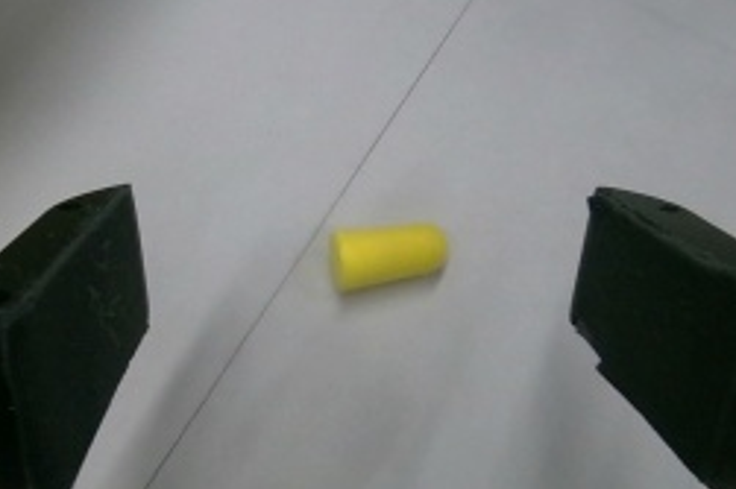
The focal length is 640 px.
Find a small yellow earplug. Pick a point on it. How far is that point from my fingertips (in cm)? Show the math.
Where the fingertips would meet: pixel (345, 256), depth ≈ 10.8 cm
Small yellow earplug: pixel (391, 253), depth ≈ 13.0 cm
Forward = object depth - fingertip depth = 13.0 - 10.8 = 2.2 cm
Right of the fingertips ≈ 1.0 cm
Down from the fingertips ≈ -0.2 cm
Total distance = √(forward² + right² + down²) = √(2.2² + 1.0² + (-0.2)²) = 2.4 cm
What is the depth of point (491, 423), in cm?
13.0
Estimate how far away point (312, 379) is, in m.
0.130
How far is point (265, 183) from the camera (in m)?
0.146
